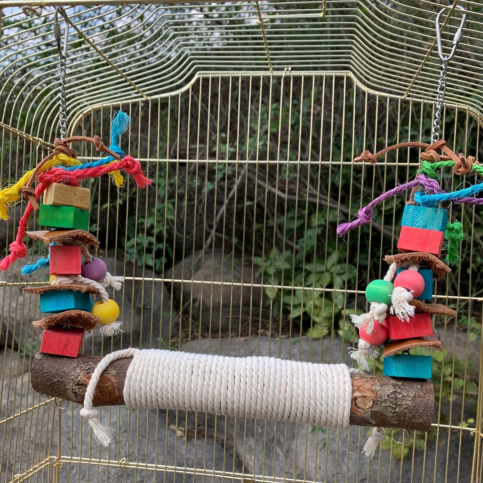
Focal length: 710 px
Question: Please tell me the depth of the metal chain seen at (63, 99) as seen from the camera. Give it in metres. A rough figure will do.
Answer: About 0.44 metres.

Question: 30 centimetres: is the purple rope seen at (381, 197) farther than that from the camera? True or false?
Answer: true

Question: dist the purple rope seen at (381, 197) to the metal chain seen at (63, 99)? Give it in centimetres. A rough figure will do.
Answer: Around 21 centimetres.

